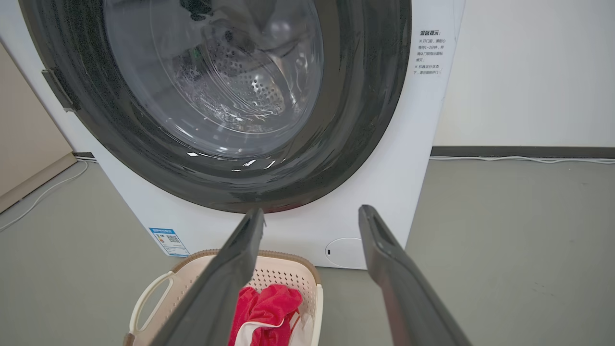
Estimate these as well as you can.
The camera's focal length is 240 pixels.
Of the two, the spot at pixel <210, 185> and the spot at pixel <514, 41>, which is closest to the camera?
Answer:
the spot at pixel <210, 185>
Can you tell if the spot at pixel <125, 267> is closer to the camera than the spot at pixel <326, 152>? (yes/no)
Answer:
no
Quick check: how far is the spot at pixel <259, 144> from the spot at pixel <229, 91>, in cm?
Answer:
around 9.4 cm
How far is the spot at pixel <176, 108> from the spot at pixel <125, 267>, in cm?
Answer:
around 52.6 cm
